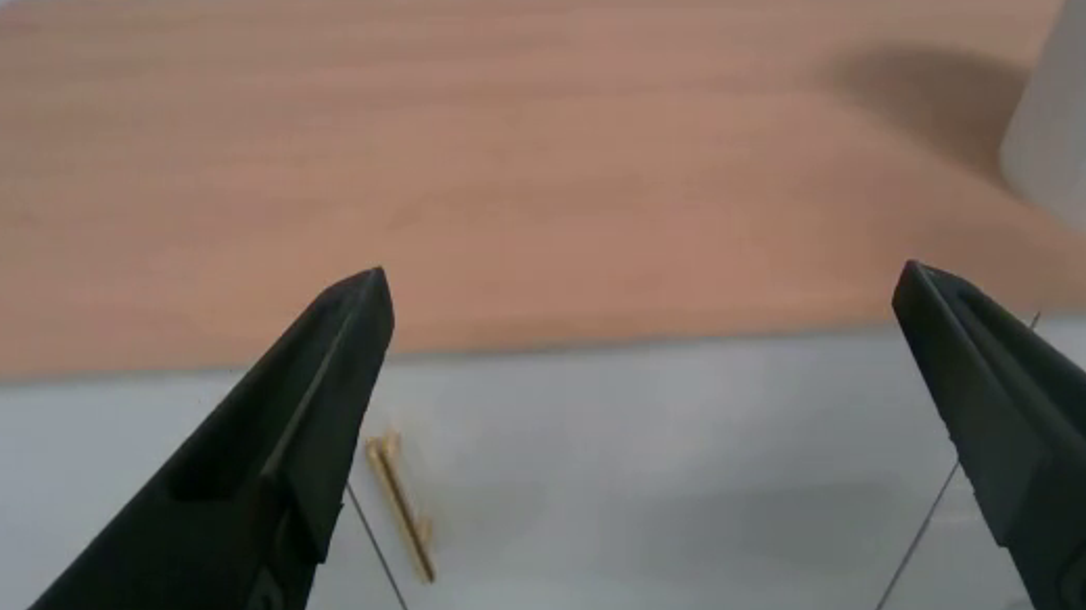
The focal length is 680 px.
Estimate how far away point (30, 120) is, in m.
0.494
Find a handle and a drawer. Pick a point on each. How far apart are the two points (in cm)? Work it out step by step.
Handle: pixel (383, 446), depth ≈ 37.7 cm
Drawer: pixel (675, 491), depth ≈ 45.4 cm
Offset across the image ≈ 17.6 cm
Depth offset = 45.4 - 37.7 = 7.7 cm
Straight-line distance = √(offset across the image² + depth offset²) = √(17.6² + 7.7²) = 19.2 cm
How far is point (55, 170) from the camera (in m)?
0.439
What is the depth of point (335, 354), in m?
0.103
